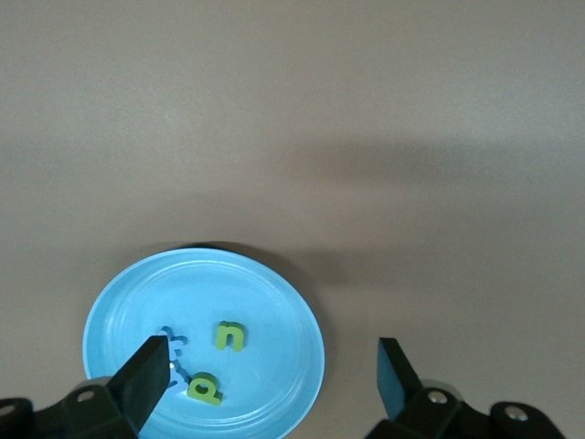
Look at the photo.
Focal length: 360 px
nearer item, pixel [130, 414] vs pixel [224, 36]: pixel [130, 414]
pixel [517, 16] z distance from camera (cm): 26.1
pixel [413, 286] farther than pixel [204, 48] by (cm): 4.7
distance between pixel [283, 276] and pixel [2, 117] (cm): 25.1
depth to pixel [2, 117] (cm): 26.9
